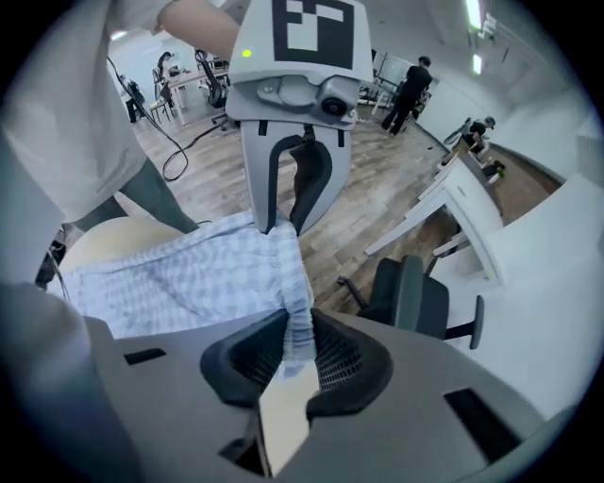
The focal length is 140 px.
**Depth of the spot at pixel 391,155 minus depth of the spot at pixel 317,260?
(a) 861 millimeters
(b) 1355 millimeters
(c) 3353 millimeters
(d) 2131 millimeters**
(a) 861 millimeters

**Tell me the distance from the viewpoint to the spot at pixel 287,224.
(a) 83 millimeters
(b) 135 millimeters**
(b) 135 millimeters

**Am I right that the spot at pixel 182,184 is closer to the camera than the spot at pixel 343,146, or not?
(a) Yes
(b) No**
(b) No

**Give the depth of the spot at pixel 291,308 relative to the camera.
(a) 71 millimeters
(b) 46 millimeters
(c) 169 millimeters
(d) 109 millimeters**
(d) 109 millimeters

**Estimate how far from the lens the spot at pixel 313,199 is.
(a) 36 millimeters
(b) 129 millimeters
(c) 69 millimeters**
(b) 129 millimeters

